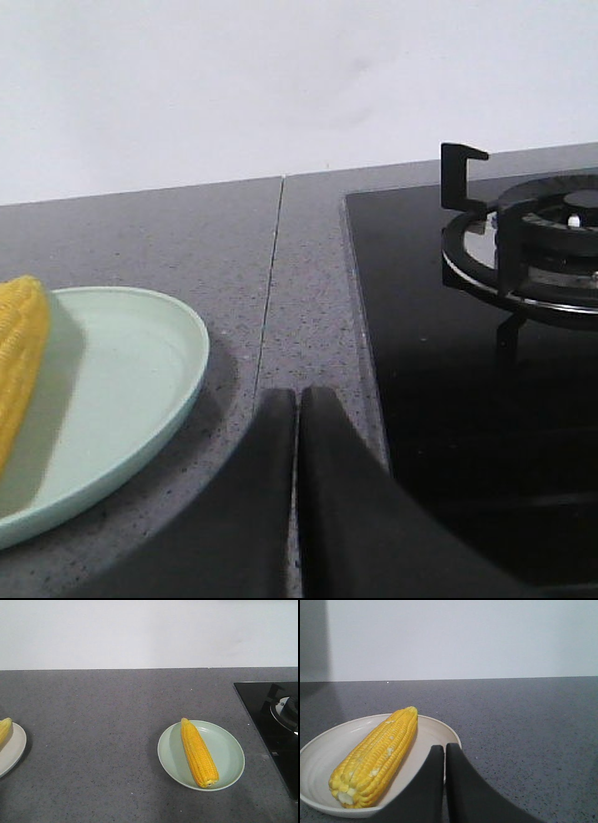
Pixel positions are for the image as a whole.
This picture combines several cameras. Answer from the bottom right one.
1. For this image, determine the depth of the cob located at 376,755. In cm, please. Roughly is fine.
It's 25 cm away.
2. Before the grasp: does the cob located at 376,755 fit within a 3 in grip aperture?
yes
